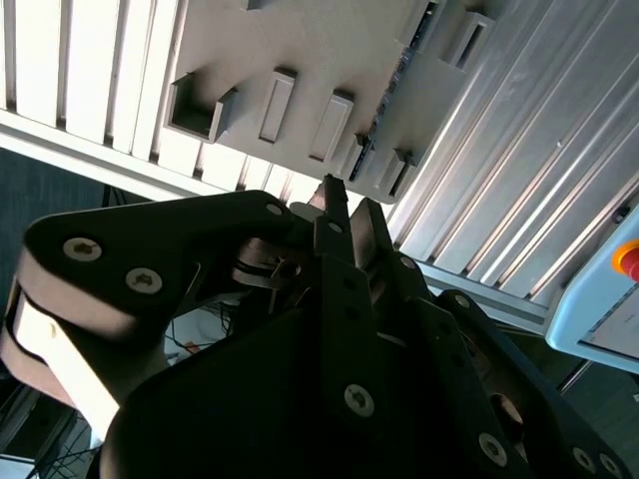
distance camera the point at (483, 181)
34.8 centimetres or so.
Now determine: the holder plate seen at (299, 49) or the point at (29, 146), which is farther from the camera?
The point at (29, 146), it's more distant.
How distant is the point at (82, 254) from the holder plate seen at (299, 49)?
My estimate is 26.1 centimetres.
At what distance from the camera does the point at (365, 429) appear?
Around 6.3 centimetres.
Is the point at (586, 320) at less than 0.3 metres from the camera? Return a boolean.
false
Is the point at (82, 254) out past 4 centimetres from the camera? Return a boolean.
true
